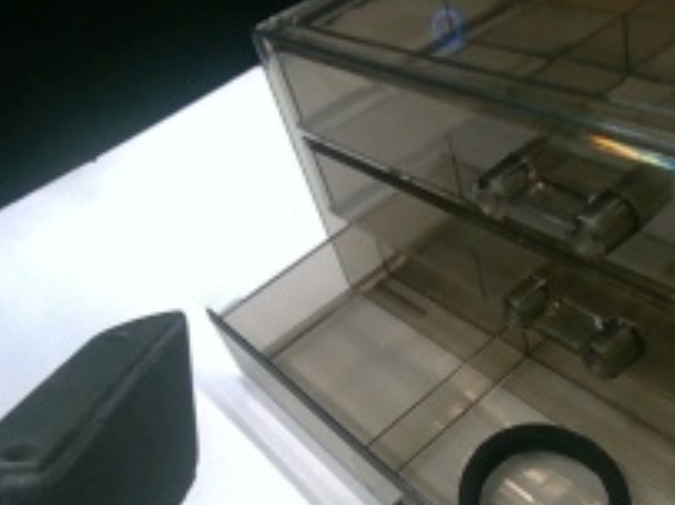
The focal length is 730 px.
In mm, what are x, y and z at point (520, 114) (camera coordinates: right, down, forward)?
(38, -28, 148)

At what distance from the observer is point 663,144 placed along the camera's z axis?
122mm

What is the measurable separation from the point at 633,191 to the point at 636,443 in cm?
8.6

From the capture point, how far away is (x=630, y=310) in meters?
0.15

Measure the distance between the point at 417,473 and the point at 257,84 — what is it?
1.094 ft

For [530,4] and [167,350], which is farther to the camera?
[530,4]

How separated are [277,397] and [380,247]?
0.225ft

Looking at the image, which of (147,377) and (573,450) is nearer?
(147,377)

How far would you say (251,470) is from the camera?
0.23m

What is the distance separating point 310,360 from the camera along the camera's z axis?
0.830 ft

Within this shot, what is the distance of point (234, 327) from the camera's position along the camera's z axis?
0.797 ft

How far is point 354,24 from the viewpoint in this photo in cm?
22.4

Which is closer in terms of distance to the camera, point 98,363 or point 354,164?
point 98,363

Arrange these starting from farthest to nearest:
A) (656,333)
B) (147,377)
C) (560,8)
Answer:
(560,8), (656,333), (147,377)

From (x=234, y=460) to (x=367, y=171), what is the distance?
10.1cm

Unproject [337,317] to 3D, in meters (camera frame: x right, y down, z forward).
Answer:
(0.000, 0.024, 0.266)

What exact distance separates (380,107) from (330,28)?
0.142 feet

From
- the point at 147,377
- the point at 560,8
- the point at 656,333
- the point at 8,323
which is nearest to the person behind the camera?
the point at 147,377

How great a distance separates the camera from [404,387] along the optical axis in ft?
0.76

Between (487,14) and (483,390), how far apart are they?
4.97 inches

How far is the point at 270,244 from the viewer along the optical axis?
32.4 cm

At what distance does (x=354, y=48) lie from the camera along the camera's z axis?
193mm

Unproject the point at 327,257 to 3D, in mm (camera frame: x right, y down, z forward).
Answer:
(-3, 2, 256)
